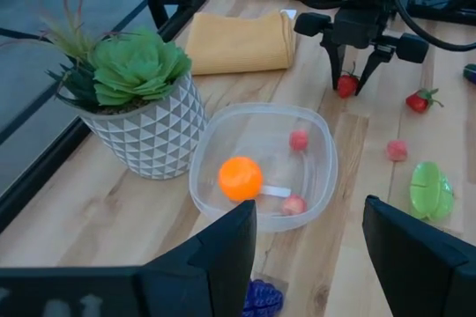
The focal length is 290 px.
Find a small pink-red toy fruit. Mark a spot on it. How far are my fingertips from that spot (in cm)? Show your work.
Where the fingertips would meet: at (307, 211), depth ~ 11.0 cm
Small pink-red toy fruit: at (294, 202), depth ~ 34.3 cm
Ahead = object depth - fingertip depth = 34.3 - 11.0 = 23.3 cm
Right of the fingertips ~ 0.6 cm
Down from the fingertips ~ 3.1 cm
Total distance = sqrt(ahead**2 + right**2 + down**2) = sqrt(23.3**2 + 0.6**2 + 3.1**2) = 23.5 cm
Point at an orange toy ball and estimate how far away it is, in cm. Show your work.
Position in the image: (240, 175)
Edge pixels: (219, 179), (262, 179)
Size in the image = 262 - 219 = 43 px
Real size ~ 5.1 cm
Distance from the camera = focal length * real size / size in the image = 290 * 5.1 / 43 = 34.4 cm
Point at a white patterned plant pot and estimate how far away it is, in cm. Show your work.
Position in the image: (150, 135)
Edge pixels: (112, 149), (204, 116)
Size in the image = sqrt((204 - 112)**2 + (149 - 116)**2) = 98 px
Real size ~ 11.4 cm
Distance from the camera = focal length * real size / size in the image = 290 * 11.4 / 98 = 33.7 cm
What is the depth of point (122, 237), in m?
0.347
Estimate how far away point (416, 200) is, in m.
0.327
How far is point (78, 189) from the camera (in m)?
0.385
